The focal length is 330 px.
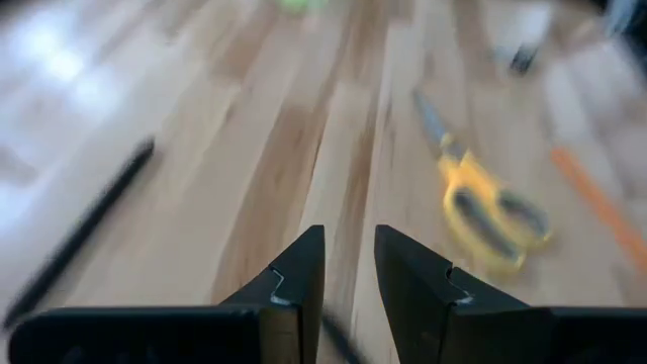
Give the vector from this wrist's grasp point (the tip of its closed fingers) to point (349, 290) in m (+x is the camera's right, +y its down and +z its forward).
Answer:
(0.005, 0.049, 0.099)

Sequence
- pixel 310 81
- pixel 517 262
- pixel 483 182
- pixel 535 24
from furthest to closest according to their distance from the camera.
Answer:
pixel 535 24 → pixel 310 81 → pixel 483 182 → pixel 517 262

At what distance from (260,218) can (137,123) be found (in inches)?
5.48

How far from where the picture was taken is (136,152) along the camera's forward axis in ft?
0.831

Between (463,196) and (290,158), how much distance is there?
0.142 meters

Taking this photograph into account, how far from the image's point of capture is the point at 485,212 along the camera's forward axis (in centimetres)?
25.4

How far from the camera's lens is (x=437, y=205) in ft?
0.838

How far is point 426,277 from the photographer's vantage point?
0.070m

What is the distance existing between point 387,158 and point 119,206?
0.206 metres

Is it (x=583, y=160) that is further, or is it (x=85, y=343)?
(x=583, y=160)

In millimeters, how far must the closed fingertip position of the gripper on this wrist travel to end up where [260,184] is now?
153

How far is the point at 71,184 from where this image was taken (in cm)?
23.1

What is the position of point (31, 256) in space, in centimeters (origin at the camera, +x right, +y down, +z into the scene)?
(-18.1, 4.4, 19.9)

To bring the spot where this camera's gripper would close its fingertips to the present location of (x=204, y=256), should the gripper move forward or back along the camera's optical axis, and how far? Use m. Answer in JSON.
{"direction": "forward", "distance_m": 0.102}

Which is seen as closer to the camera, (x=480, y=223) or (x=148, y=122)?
(x=480, y=223)

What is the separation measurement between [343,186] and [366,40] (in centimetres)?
21.5

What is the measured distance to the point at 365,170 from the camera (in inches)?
10.58

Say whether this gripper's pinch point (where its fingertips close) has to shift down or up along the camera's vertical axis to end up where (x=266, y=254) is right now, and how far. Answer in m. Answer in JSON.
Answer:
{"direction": "down", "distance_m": 0.027}

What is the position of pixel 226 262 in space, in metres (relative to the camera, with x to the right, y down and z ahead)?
(-0.064, 0.050, 0.211)

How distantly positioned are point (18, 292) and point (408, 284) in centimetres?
22.8

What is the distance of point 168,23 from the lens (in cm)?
36.1

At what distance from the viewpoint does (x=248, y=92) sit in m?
0.308

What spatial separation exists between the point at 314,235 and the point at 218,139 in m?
0.201

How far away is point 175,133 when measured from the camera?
10.60 inches

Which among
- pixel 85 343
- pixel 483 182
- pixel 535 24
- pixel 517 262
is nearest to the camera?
pixel 85 343

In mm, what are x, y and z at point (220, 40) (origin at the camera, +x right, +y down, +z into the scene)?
(-113, -155, 352)

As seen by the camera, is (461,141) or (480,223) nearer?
(480,223)
